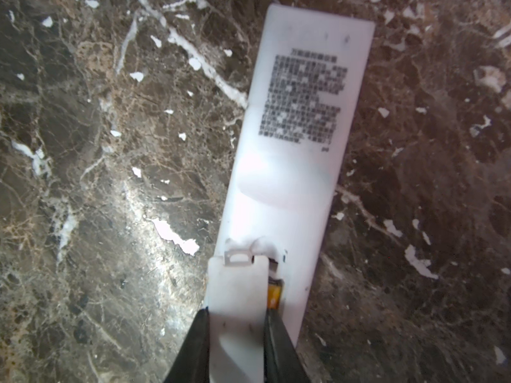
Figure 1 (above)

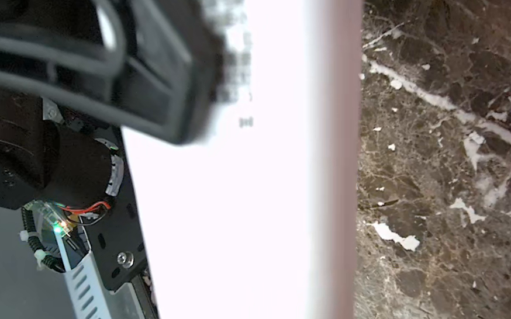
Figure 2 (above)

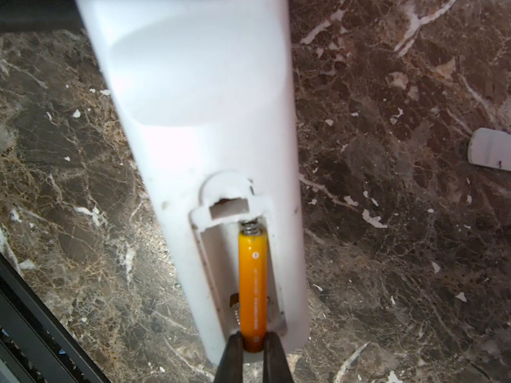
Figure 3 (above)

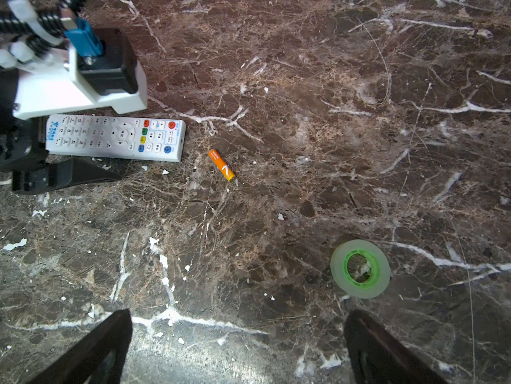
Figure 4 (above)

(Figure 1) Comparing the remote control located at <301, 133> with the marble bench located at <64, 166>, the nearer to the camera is the remote control.
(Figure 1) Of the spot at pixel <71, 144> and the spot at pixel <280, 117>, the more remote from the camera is the spot at pixel <71, 144>.
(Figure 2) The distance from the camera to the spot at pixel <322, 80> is 5 cm.
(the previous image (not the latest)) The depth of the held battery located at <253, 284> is 8 cm.
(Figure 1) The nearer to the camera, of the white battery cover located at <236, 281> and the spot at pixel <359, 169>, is the white battery cover located at <236, 281>.
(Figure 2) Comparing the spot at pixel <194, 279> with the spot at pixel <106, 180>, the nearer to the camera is the spot at pixel <194, 279>.
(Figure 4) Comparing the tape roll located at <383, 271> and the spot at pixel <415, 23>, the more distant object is the spot at pixel <415, 23>.
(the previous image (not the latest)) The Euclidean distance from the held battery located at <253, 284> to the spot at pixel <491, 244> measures 21 cm.
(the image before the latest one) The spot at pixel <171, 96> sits 6 cm from the camera.
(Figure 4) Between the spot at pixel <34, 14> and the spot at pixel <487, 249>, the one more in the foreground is the spot at pixel <34, 14>.
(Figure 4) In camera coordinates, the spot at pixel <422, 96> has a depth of 28 cm.
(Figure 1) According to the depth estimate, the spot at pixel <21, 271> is 12 cm from the camera.
